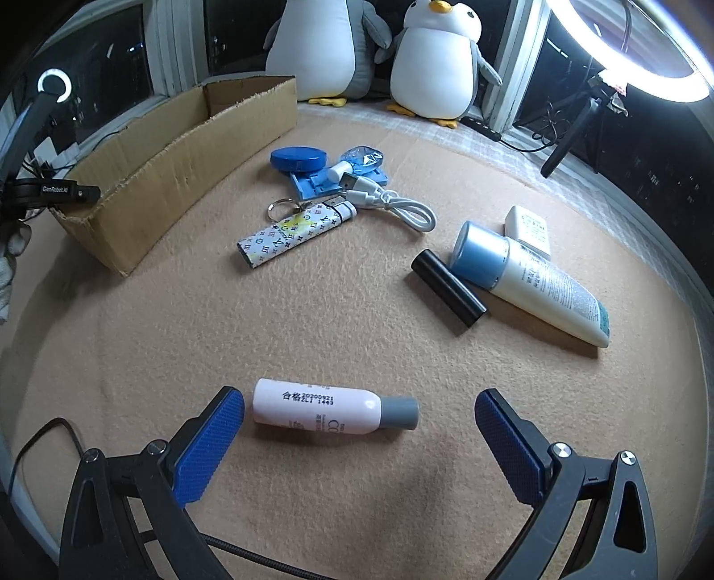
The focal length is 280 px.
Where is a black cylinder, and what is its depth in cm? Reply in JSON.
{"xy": [448, 287], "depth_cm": 14.9}
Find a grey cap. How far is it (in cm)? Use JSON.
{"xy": [400, 412], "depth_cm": 10.9}
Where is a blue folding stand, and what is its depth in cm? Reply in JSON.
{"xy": [306, 186], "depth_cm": 20.2}
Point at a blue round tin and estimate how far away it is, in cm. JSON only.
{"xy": [297, 159], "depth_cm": 19.1}
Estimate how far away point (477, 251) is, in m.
0.147
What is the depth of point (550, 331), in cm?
15.6
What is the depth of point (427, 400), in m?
0.128
